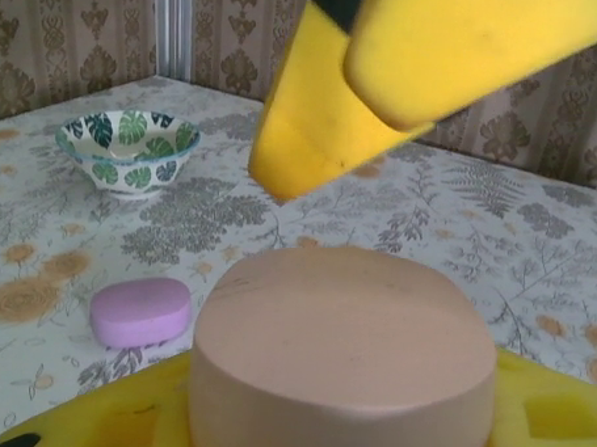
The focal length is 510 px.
- Wider than 0.03 metres? I mean the pink charging case. (yes/no)
- yes
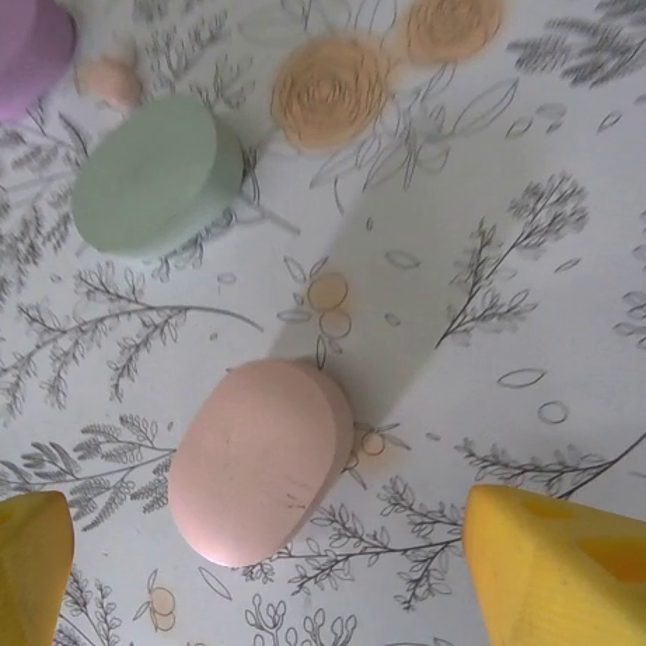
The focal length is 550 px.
- Wider than 0.07 metres? I mean the pale pink egg-shaped case. (yes/no)
- no
